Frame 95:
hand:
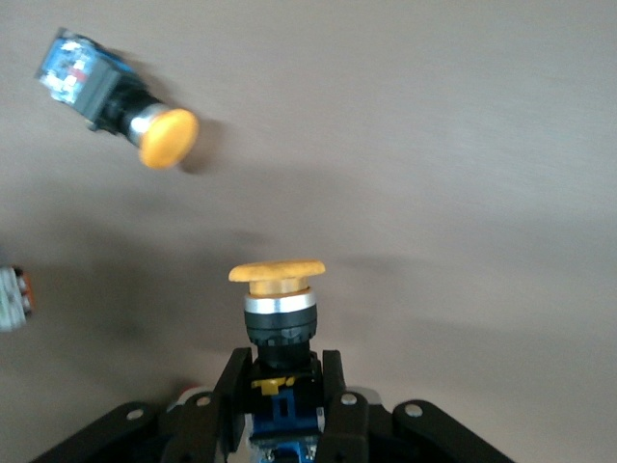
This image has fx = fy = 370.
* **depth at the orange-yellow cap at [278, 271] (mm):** 138
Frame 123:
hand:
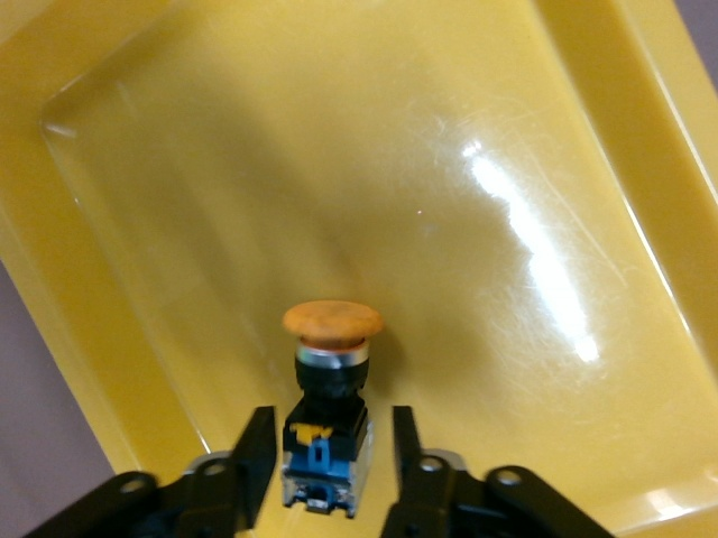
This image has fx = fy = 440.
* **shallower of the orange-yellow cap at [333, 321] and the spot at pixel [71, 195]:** orange-yellow cap at [333, 321]
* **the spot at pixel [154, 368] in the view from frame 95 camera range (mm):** 254
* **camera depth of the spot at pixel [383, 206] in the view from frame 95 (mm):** 220
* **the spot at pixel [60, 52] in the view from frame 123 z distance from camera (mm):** 184
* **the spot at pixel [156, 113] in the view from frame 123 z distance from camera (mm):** 190
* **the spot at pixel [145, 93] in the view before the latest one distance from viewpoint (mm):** 203
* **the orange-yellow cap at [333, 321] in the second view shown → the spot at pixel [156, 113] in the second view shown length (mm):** 123
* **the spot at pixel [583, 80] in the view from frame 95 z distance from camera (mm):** 197
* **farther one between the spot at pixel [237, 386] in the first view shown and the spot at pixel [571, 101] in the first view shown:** spot at pixel [571, 101] in the first view shown
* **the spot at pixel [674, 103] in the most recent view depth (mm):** 137
